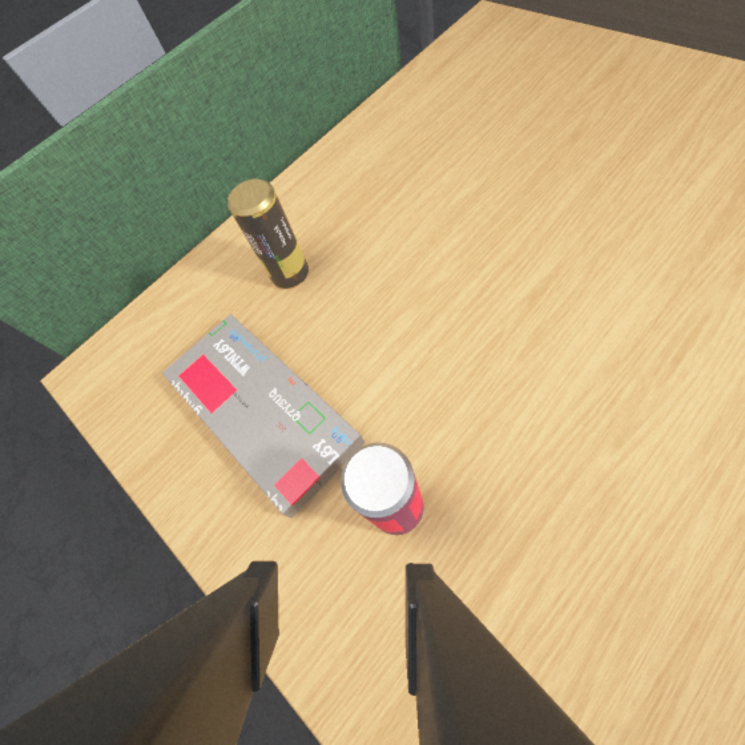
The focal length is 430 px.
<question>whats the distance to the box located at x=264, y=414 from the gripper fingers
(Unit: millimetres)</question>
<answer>375</answer>
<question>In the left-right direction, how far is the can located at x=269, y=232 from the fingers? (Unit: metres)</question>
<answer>left by 0.119</answer>
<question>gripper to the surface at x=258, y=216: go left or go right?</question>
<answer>left</answer>
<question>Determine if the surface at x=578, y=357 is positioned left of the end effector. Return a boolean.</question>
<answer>False</answer>
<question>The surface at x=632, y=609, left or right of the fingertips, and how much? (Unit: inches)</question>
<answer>right by 8.4</answer>
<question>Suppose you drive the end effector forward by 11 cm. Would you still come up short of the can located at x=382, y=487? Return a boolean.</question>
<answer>True</answer>
